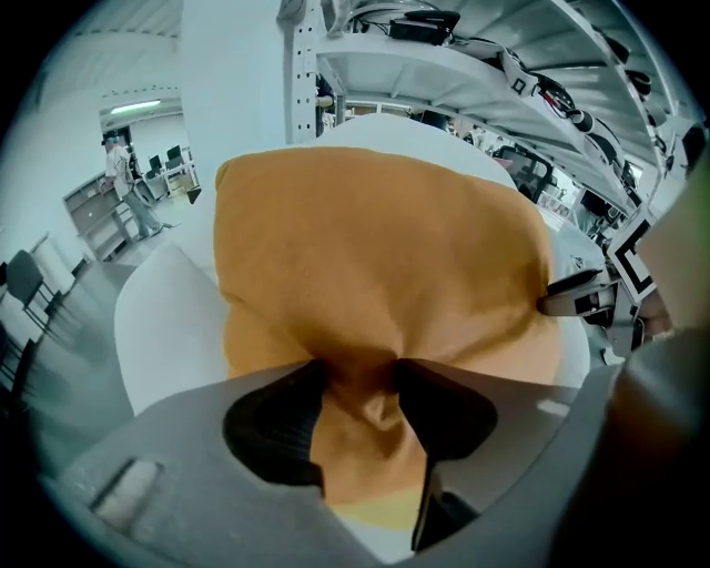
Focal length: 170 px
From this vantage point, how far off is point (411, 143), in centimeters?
Roughly 24.0 cm.

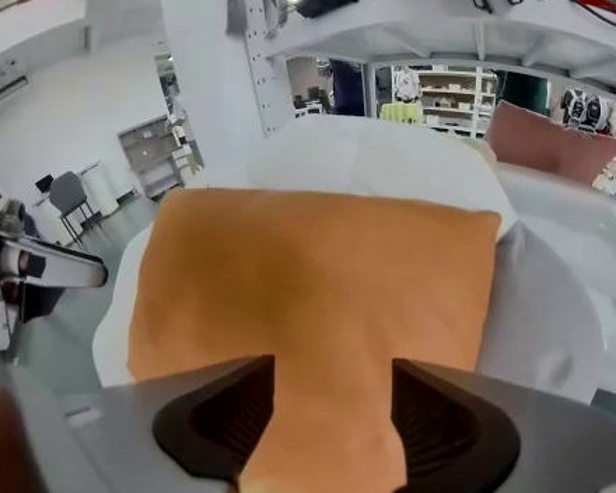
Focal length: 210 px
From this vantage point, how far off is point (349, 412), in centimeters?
Roughly 14.4 cm.

